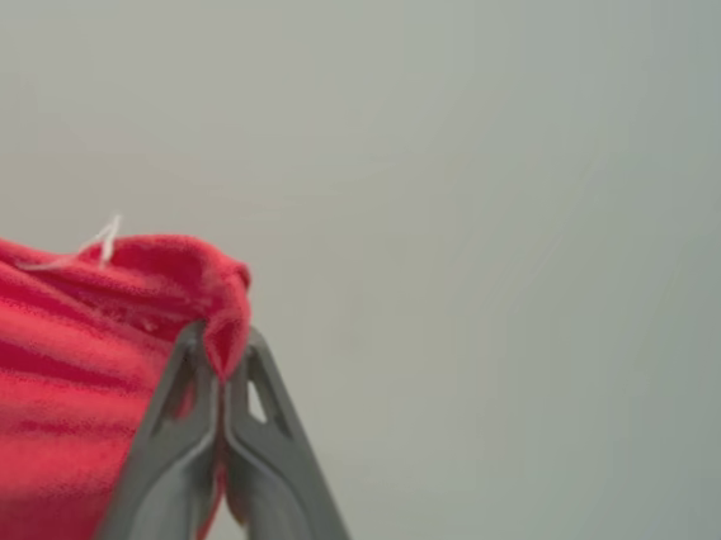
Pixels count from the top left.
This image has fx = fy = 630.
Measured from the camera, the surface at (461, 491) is 495 mm away.
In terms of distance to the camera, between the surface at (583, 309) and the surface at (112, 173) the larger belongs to the surface at (583, 309).
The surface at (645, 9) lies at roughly 384 mm from the camera.
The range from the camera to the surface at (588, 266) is 437 mm.
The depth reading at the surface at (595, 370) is 465 mm.
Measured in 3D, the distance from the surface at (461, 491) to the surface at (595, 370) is 130 mm.
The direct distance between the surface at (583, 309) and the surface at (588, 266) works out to 30 mm.
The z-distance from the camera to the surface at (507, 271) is 433 mm.
